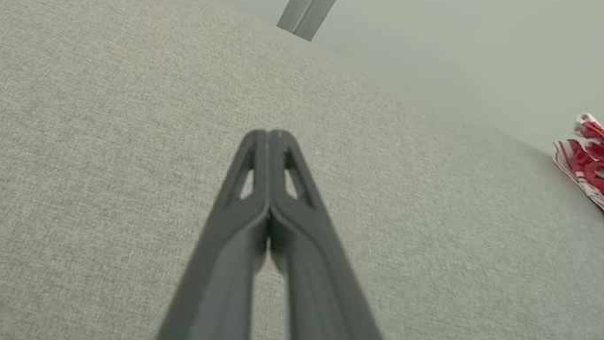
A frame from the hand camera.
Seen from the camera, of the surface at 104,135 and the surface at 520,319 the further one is the surface at 520,319.
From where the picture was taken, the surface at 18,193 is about 193 millimetres away.
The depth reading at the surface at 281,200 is 81 millimetres.
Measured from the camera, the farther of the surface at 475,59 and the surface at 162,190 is the surface at 475,59.
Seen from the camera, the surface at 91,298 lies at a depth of 185 millimetres.
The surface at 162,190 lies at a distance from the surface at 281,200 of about 171 millimetres.
